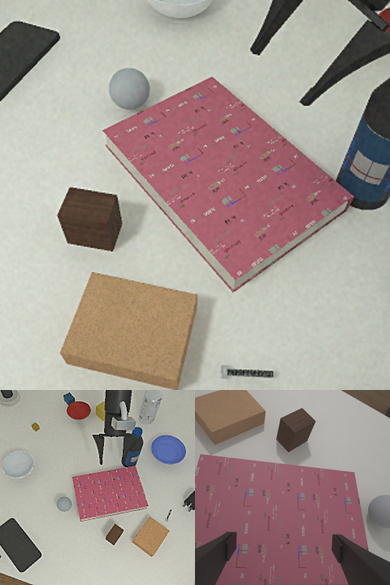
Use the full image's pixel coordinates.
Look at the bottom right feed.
Query: Identify the one closer to the camera: the book located at (272, 520) or the box located at (227, 413).
Result: the book
Query: Relative to the block located at (294, 429), how far back does the point at (283, 446) sit? Roughly is fine.
Result: 4 centimetres
Query: Is the point at (380, 428) farther from the camera than the ball located at (386, 511), or is it the other way around?
Result: the point at (380, 428)
Query: The point at (389, 551) is how far from the camera? Roughly is fine.
Result: 27 centimetres
